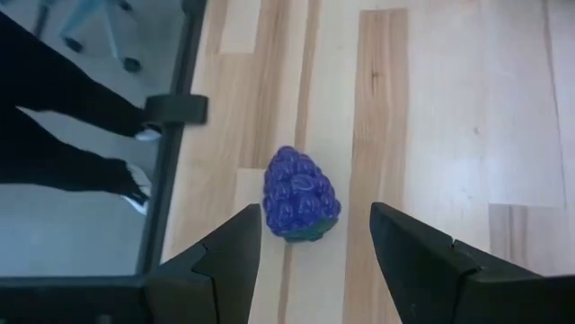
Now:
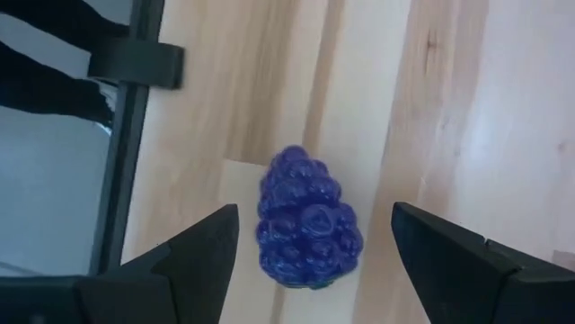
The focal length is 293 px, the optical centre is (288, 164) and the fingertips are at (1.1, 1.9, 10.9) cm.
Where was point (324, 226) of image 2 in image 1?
[307, 186]
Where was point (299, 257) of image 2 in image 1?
[292, 210]
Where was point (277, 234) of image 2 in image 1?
[276, 197]
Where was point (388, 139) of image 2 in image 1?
[354, 139]
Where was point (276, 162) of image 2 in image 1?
[273, 157]
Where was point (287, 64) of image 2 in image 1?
[279, 98]
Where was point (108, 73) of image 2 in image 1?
[155, 119]
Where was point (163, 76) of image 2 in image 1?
[193, 115]
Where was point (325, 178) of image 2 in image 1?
[308, 160]
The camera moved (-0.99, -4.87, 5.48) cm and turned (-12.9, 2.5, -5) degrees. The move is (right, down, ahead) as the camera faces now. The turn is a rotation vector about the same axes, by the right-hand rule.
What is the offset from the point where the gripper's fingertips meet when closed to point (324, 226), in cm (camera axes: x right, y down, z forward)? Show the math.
Same point in image 1: (307, 186)
Lens distortion: small
With the camera's turn undone = (307, 186) rotated by (12.9, -2.5, 5) degrees = (295, 121)
Shift in y = 121 - 226 = -105 px
Pixels from centre = 121 - 164 = -43 px
Depth = (focal length * move down - pixels from centre * move ahead) / shift = (293 * (-4.87) - (-43) * 5.48) / (-105) = (-1426.91 - (-235.64)) / (-105) = -1191.27 / (-105) = 11.3 cm
Right of the camera = (x - centre x) * depth / focal length = (324 - 288) * 11.3 / 293 = 1.4 cm
Down from the camera = (y - centre y) * depth / focal length = (226 - 164) * 11.3 / 293 = 2.4 cm
Offset = (right, down, depth) - fingertips = (1.4, 2.4, 11.3) - (1.1, 1.9, 10.9) = (0.3, 0.5, 0.4) cm
Between the fingers? yes
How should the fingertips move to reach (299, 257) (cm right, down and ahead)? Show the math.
Same point in image 1: (292, 210)
Lens distortion: small
With the camera's turn undone = (292, 210) rotated by (12.9, -2.5, 5) degrees = (278, 143)
Shift in y = 143 - 257 = -114 px
Pixels from centre = 143 - 164 = -21 px
Depth = (focal length * move down - pixels from centre * move ahead) / shift = (293 * (-4.87) - (-21) * 5.48) / (-114) = (-1426.91 - (-115.08)) / (-114) = -1311.83 / (-114) = 11.5 cm
Right of the camera = (x - centre x) * depth / focal length = (299 - 288) * 11.5 / 293 = 0.4 cm
Down from the camera = (y - centre y) * depth / focal length = (257 - 164) * 11.5 / 293 = 3.7 cm
Offset = (right, down, depth) - fingertips = (0.4, 3.7, 11.5) - (1.1, 1.9, 10.9) = (-0.7, 1.8, 0.6) cm
Between the fingers? no
